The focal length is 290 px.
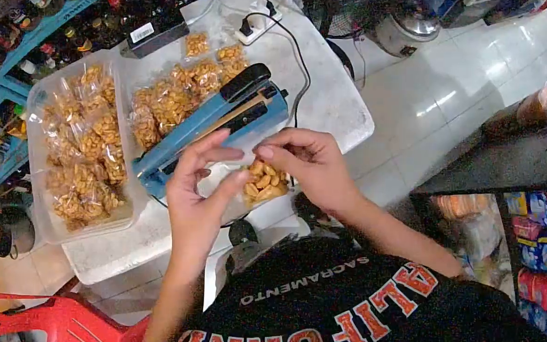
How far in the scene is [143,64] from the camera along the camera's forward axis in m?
0.54

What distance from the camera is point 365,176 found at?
1254 mm

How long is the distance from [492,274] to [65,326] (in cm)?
170.4

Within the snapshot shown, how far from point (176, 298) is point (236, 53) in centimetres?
46.8

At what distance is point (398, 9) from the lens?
3.732 ft

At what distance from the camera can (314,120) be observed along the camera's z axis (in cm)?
54.1

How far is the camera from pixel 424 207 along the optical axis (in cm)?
110.4

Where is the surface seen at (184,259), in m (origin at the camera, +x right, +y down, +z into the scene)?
(-0.080, 0.082, 0.246)

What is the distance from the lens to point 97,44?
613 mm

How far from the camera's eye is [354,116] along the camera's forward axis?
0.55 meters

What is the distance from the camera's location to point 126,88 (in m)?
0.53

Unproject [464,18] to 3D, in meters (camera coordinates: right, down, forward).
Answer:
(1.139, -0.869, 1.223)

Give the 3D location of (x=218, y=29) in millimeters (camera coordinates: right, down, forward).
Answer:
(-116, -308, 561)

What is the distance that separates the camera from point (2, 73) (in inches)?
17.03

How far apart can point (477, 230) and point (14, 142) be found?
6.103ft
